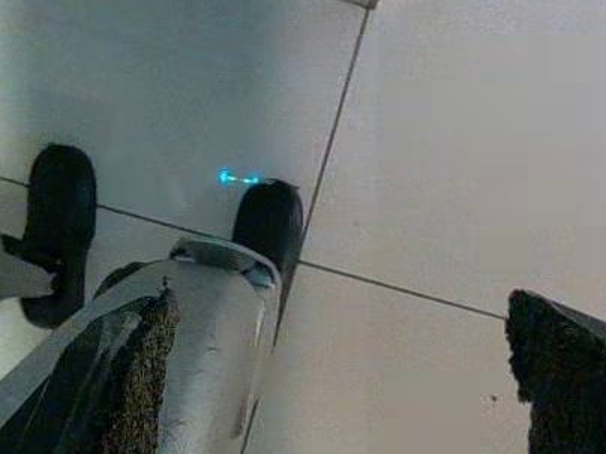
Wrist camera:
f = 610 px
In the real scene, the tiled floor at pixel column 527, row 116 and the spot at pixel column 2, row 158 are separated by 54 cm, point to point.
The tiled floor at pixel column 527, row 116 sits 61 cm from the camera.
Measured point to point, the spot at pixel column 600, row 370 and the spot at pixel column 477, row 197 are 56 cm apart.
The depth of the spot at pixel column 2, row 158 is 63 cm.
